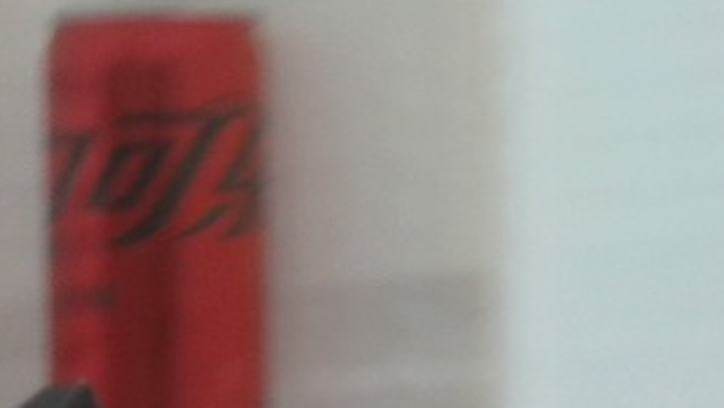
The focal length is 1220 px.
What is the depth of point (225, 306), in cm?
28.5
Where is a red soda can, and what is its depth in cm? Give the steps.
Pixel: (152, 77)
Endpoints: (51, 306), (262, 303)
Size in pixels = sqrt((262 - 51)^2 + (306 - 303)^2) = 211 px
True size: about 4.8 cm
Distance = focal length * true size / size in pixels = 1220 * 4.8 / 211 = 27.8 cm
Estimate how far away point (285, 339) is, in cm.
34.4
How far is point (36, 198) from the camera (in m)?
0.337
